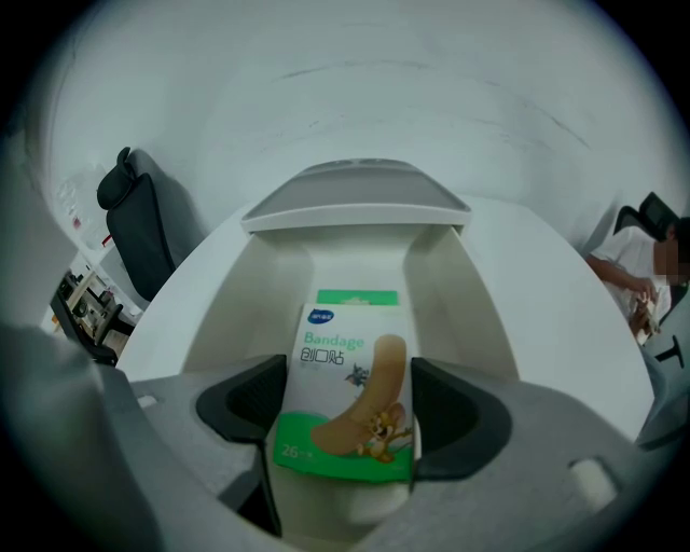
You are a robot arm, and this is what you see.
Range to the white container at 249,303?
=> 11.6 centimetres
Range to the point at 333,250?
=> 16.2 centimetres
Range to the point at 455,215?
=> 10.5 centimetres
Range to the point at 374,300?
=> 13.0 centimetres
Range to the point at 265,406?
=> 5.9 centimetres
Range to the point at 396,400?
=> 7.0 centimetres
